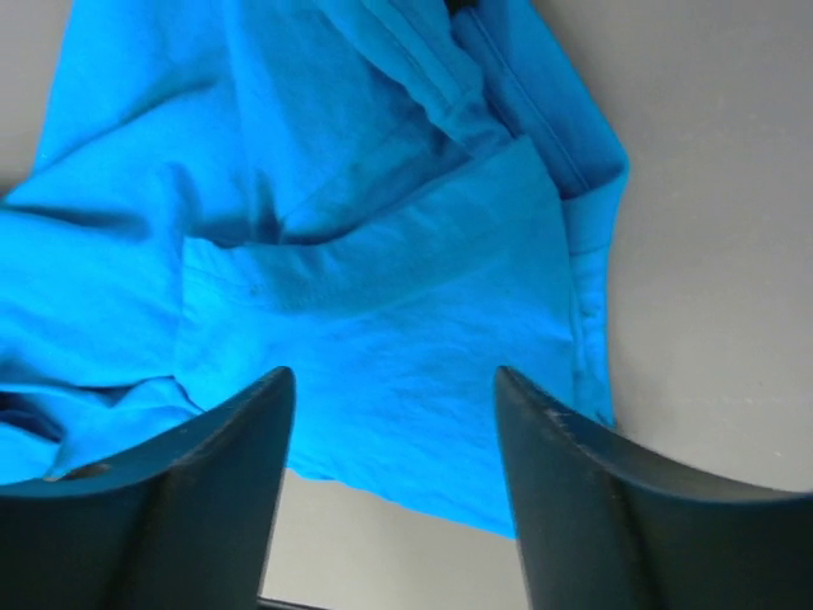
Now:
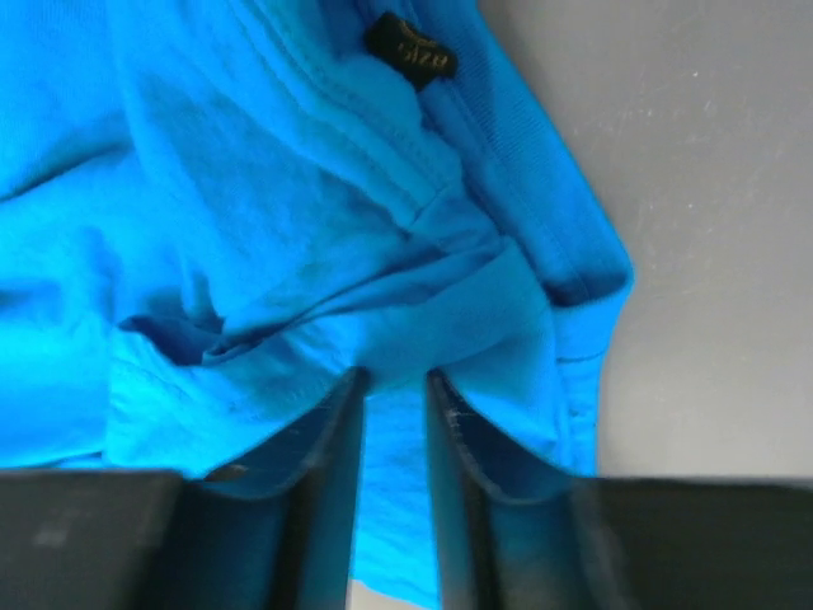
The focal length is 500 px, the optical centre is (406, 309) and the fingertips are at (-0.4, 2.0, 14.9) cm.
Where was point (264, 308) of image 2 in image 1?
[317, 211]
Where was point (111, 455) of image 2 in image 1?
[178, 365]
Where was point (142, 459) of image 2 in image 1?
[203, 364]
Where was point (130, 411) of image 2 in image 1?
[195, 318]
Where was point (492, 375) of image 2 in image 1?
[507, 270]
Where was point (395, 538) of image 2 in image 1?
[426, 443]
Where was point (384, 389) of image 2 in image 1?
[415, 292]
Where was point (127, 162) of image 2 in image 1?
[213, 91]
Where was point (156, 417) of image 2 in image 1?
[214, 320]
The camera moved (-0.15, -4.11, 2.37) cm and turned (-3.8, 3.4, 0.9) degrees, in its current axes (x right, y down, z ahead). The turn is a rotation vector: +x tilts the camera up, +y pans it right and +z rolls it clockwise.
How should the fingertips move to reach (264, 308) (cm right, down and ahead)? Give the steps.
Match in image 1: (317, 211)
Lens distortion: small
Corrected for the turn = (317, 211) rotated by (3.8, -3.4, -0.9) degrees = (283, 176)
Shift in y = 176 - 308 = -132 px
Pixels from centre = 176 - 309 = -133 px
Depth = (focal length · move down - pixels from centre · move ahead) / shift = (500 · (-4.11) - (-133) · 2.37) / (-132) = (-2055 - (-315.21)) / (-132) = -1739.79 / (-132) = 13.2 cm
Right of the camera = (x - centre x) · depth / focal length = (264 - 406) · 13.2 / 500 = -3.7 cm
Down from the camera = (y - centre y) · depth / focal length = (308 - 309) · 13.2 / 500 = 0.0 cm
From the fingertips = (right, down, depth) - fingertips = (-3.7, 0.0, 13.2) - (-0.4, 2.0, 14.9) = (-3.3, -2.0, -1.7) cm
Between the fingers? no
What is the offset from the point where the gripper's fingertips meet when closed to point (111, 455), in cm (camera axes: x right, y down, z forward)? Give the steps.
Match in image 1: (178, 365)
Lens distortion: small
Corrected for the turn = (178, 365) rotated by (3.8, -3.4, -0.9) degrees = (143, 337)
Shift in y = 337 - 455 = -118 px
Pixels from centre = 337 - 309 = 28 px
Depth = (focal length · move down - pixels from centre · move ahead) / shift = (500 · (-4.11) - 28 · 2.37) / (-118) = (-2055 - 66.36) / (-118) = -2121.36 / (-118) = 18.0 cm
Right of the camera ≈ -10.7 cm
Down from the camera ≈ 5.4 cm
From the fingertips = (right, down, depth) - fingertips = (-10.7, 5.4, 18.0) - (-0.4, 2.0, 14.9) = (-10.3, 3.4, 3.1) cm
Between the fingers? no
